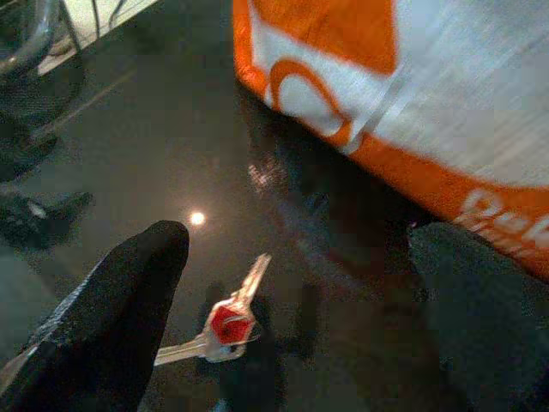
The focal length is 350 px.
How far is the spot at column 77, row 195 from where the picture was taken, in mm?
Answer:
195 mm
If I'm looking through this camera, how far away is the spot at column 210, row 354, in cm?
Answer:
17.0 cm
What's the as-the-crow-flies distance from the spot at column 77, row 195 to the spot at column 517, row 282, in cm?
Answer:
20.6 cm
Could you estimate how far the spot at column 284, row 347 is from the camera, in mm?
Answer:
178 mm
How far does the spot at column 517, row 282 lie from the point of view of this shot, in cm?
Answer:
7.1 cm
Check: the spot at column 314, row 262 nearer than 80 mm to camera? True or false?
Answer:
false
